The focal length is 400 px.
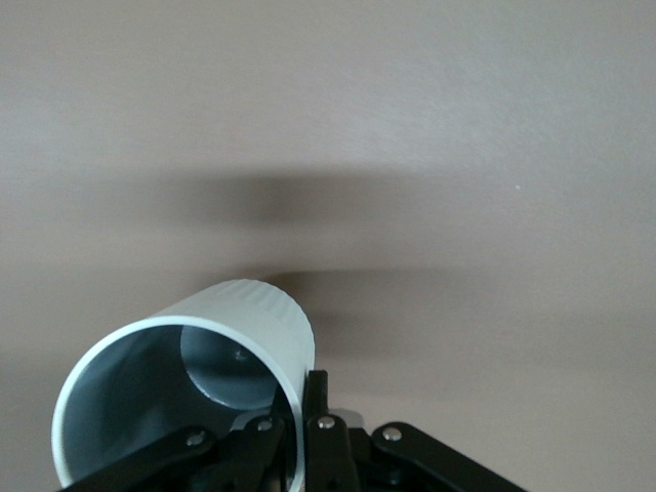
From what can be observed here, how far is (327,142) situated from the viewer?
0.218 metres

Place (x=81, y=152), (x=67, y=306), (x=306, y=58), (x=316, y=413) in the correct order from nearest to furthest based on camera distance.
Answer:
(x=316, y=413), (x=306, y=58), (x=81, y=152), (x=67, y=306)

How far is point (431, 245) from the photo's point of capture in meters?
0.225

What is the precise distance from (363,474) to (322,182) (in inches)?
5.98

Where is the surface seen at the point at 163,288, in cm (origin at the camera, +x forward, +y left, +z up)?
(24.3, 10.3, -2.5)

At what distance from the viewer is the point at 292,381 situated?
0.442ft

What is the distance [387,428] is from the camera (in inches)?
4.35

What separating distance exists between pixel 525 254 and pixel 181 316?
183 millimetres

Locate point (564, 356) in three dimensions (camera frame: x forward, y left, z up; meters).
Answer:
(0.233, -0.138, -0.064)

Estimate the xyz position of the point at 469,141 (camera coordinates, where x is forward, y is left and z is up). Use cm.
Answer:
(21.2, -7.5, 5.7)

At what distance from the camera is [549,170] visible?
0.695 ft

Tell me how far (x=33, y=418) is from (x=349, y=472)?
282 mm

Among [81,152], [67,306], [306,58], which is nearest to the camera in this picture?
[306,58]

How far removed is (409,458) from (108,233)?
0.218m

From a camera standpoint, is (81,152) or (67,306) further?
(67,306)

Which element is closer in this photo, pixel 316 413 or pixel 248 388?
pixel 316 413

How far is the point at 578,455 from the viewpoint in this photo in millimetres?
246

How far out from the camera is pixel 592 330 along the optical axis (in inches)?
8.99

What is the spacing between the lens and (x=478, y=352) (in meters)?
0.236

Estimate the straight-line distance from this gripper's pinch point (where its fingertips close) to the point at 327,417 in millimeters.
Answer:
47

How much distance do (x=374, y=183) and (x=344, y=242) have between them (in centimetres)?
3.7

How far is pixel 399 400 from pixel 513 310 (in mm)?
88

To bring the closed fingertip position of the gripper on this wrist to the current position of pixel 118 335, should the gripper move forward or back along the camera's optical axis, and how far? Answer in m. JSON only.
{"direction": "back", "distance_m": 0.029}

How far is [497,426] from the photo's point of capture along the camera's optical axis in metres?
0.246

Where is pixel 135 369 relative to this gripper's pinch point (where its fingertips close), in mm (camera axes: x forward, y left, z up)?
(15, 77, 4)

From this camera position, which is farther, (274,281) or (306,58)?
(274,281)

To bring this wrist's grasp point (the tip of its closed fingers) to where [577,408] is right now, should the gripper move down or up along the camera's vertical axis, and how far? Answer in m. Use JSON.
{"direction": "down", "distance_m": 0.038}
